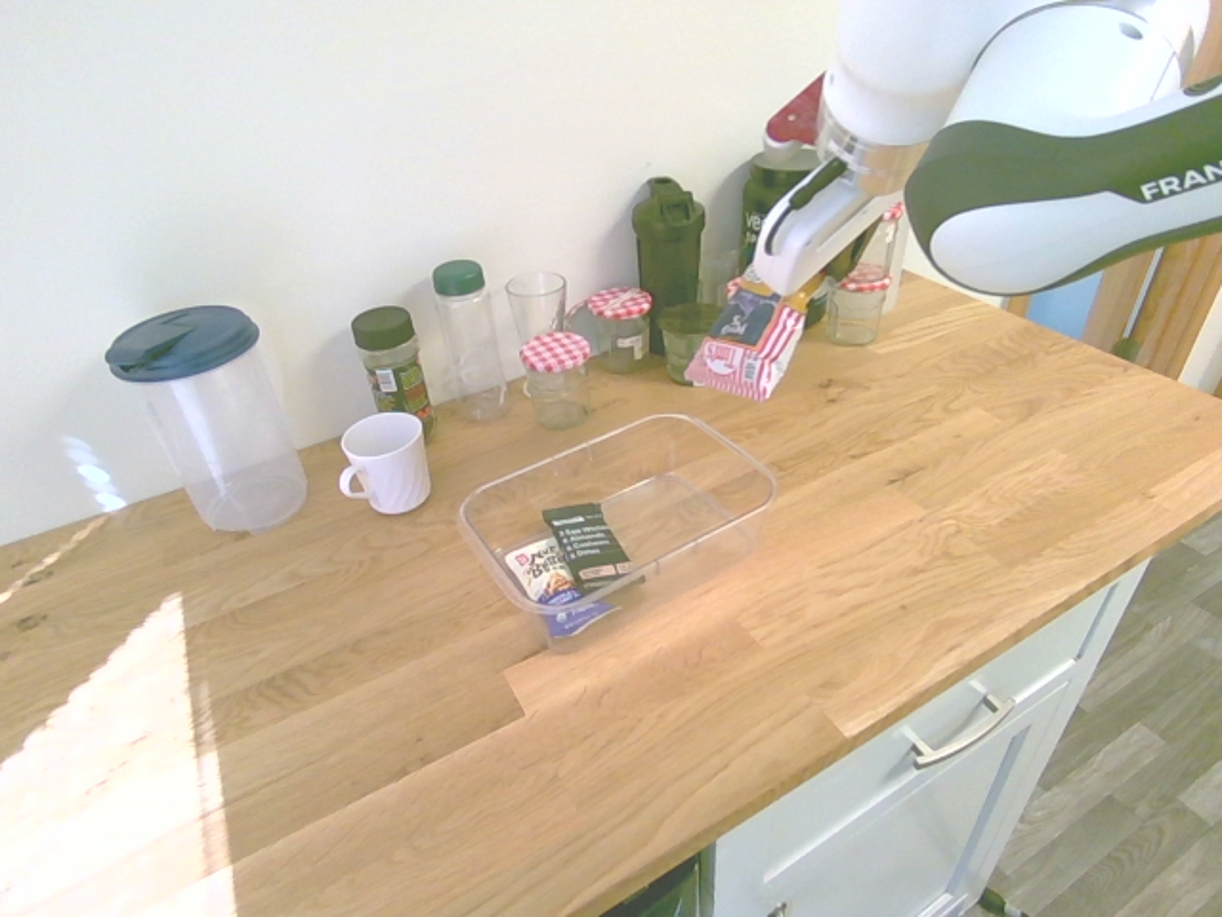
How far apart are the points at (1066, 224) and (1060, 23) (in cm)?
10.0
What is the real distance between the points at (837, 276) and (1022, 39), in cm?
29.5
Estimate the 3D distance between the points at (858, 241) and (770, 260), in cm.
12.4
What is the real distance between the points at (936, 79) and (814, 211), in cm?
11.2
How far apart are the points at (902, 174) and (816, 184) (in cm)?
5.2
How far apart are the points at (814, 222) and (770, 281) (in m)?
0.059
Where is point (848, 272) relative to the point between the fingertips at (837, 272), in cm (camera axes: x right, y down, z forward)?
0.5, 0.4, -1.6
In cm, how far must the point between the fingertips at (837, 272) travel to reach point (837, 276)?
2.1
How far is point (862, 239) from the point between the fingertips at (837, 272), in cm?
6.1
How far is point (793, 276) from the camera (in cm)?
53.3
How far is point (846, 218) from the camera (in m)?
0.531
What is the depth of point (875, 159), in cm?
46.1
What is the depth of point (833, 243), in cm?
54.3
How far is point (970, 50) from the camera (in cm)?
38.6
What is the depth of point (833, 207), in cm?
49.7
